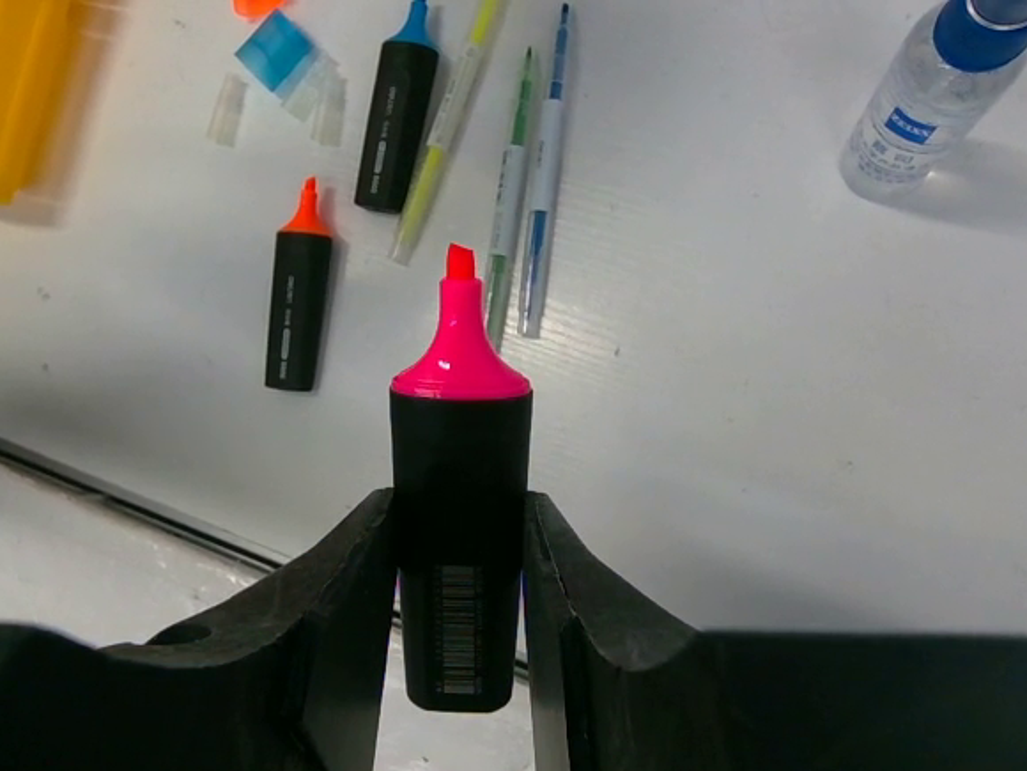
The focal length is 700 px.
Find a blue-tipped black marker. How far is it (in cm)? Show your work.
Pixel: (397, 116)
Edge pixels: (372, 101), (428, 111)
Apparent span = sqrt((428 - 372)^2 + (111 - 101)^2) = 57 px
True span: about 2.5 cm
Depth = focal length * true span / apparent span = 700 * 2.5 / 57 = 30.7 cm
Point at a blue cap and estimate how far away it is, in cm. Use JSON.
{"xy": [980, 36], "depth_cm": 17.4}
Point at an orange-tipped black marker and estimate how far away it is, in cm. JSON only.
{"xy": [298, 302], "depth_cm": 32.0}
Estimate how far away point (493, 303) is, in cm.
30.6
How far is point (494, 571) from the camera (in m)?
0.14
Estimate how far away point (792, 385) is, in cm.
27.6
